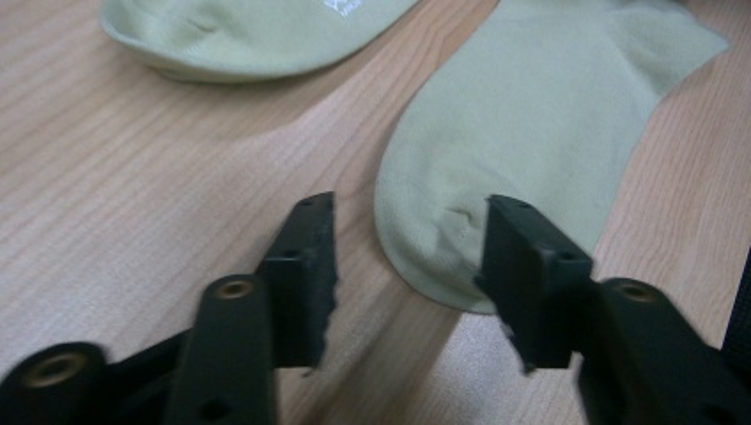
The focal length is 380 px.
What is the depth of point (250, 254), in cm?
10.5
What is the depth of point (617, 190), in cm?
13.4
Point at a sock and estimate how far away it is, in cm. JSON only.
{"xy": [519, 128], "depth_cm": 13.4}
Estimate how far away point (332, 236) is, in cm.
8.9
